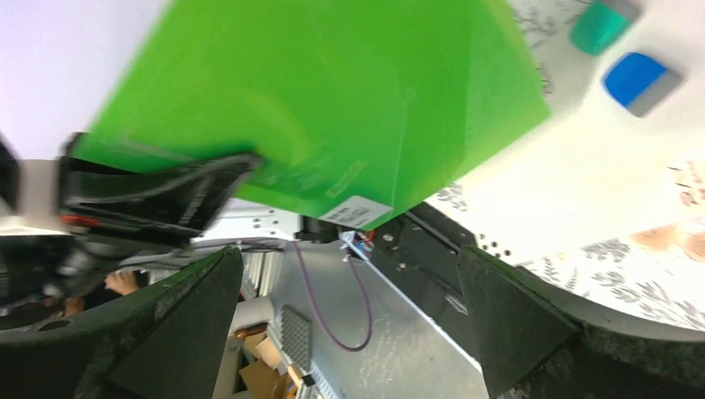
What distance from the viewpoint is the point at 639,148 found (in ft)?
1.212

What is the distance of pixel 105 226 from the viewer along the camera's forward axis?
0.256m

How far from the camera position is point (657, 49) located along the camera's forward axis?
1.200 feet

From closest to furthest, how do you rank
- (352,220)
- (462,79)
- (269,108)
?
(269,108)
(462,79)
(352,220)

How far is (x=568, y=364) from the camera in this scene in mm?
74

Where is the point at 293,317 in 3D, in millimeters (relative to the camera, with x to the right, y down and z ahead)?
(-148, 297, 958)

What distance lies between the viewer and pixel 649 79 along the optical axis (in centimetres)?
34.7

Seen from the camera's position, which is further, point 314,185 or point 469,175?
point 469,175

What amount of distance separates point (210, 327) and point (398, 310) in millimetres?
580

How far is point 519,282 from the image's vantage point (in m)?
0.100

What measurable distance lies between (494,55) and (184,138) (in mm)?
227

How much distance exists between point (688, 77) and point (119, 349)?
0.468m

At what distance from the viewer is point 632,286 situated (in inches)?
15.33

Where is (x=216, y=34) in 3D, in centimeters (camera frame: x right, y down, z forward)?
(-7.4, -8.9, 20.7)

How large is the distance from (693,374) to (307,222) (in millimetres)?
572

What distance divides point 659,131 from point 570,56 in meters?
0.127

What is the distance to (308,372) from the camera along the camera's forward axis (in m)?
0.921

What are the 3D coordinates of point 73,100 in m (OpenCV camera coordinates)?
(-0.474, -0.168, 0.645)

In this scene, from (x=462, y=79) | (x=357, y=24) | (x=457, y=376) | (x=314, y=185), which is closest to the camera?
(x=357, y=24)

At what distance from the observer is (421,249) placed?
613 mm

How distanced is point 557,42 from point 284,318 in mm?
853

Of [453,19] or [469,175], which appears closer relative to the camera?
[453,19]

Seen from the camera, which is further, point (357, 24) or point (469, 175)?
point (469, 175)
